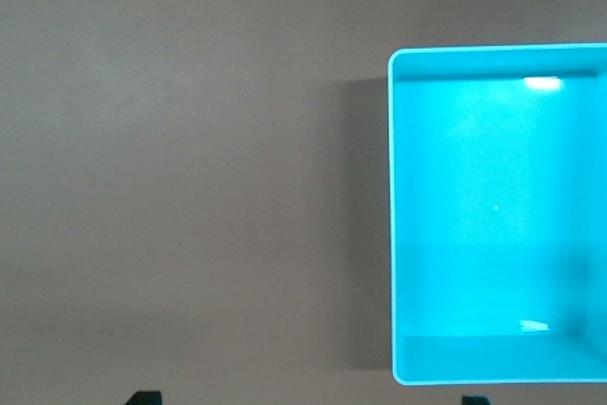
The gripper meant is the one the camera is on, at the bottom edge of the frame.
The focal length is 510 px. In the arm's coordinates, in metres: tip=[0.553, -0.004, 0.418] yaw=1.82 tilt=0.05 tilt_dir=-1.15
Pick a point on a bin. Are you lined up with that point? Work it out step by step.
Bin: at (518, 362)
Spot straight below the gripper: (354, 225)
Gap right in the image ≈ 0.173 m
Gap up in the image ≈ -0.138 m
Image right, in the arm's axes = (cos(yaw), sin(yaw)) = (cos(1.82), sin(1.82)) = (-0.247, 0.969)
Image up, in the arm's axes = (-sin(yaw), cos(yaw)) = (-0.969, -0.247)
Move = gap right * image right + gap up * image up = 0.173 * (-0.247, 0.969) + (-0.138) * (-0.969, -0.247) = (0.091, 0.202) m
New position = tip + move = (0.553, -0.004) + (0.091, 0.202) = (0.644, 0.198) m
Length of the move = sqrt(0.091^2 + 0.202^2) = 0.222 m
Lined up (within 0.02 m)? 0.222 >= 0.02, so no
